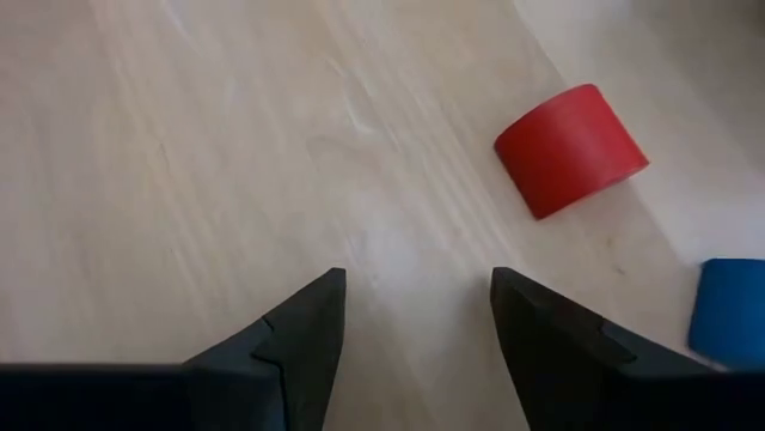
Am I right that the small red block near <570, 149> is wider than 7 centimeters?
Options: No | Yes
No
Where along the depth axis is the small red block near <570, 149>, counting from the camera?
Options: 21.3 centimeters | 10.0 centimeters
10.0 centimeters
